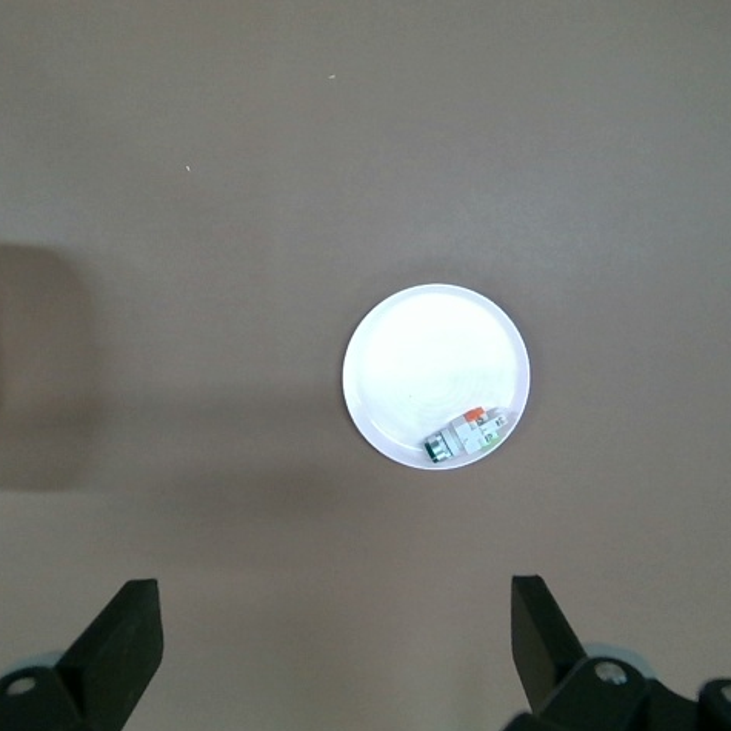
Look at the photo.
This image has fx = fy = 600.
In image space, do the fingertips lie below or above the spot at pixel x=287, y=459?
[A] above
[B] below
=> B
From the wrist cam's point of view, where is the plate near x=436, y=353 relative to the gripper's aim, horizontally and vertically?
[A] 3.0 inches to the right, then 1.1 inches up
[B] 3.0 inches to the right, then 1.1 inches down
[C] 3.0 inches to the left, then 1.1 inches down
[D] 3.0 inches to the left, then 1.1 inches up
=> A
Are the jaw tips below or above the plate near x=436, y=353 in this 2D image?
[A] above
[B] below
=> B
